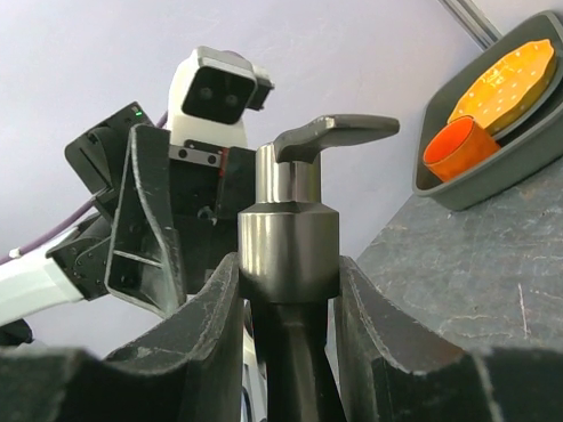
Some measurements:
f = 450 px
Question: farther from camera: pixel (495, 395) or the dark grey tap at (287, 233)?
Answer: The dark grey tap at (287, 233).

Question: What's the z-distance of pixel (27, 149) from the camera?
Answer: Around 0.745 m.

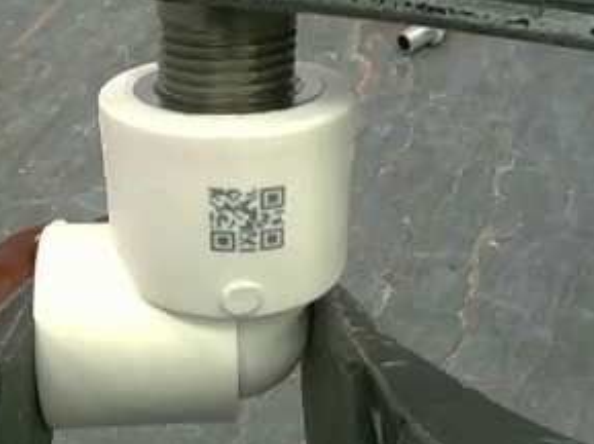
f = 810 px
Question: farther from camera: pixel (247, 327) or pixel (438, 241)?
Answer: Pixel (438, 241).

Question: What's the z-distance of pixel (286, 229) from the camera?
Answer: Around 0.114 m.

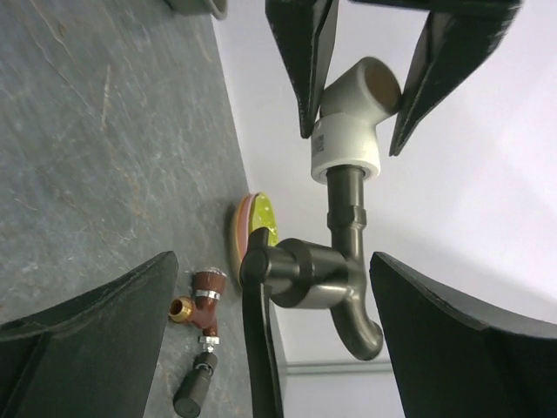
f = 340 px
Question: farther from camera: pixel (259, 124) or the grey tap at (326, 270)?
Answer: Pixel (259, 124).

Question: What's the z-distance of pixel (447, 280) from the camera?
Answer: Around 0.792 m.

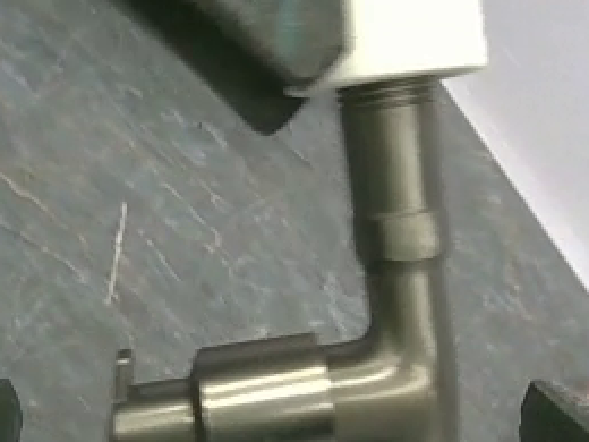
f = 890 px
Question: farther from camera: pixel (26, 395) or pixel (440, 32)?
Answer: Pixel (26, 395).

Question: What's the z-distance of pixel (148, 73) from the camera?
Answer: Around 0.546 m.

